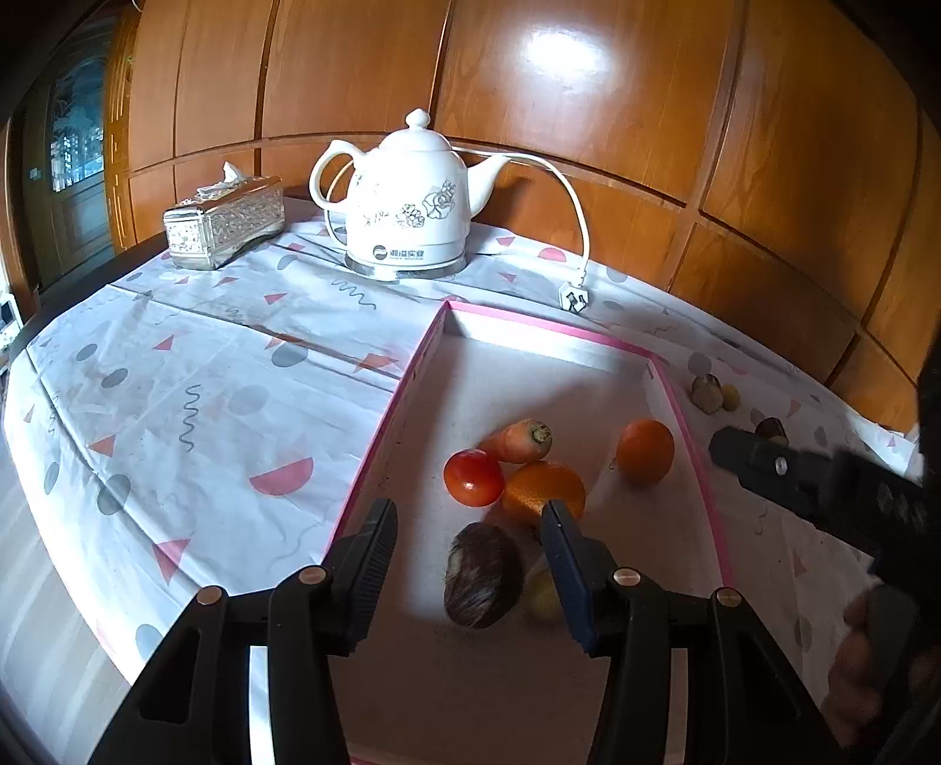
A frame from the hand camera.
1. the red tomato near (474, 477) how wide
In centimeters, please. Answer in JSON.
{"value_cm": 2.8}
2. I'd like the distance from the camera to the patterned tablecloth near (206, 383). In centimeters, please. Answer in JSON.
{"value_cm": 22.0}
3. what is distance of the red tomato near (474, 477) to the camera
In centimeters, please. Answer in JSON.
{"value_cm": 16.3}
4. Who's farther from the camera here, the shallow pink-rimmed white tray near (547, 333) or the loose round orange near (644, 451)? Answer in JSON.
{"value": "shallow pink-rimmed white tray"}
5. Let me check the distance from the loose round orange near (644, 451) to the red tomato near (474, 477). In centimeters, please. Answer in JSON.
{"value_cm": 10.2}
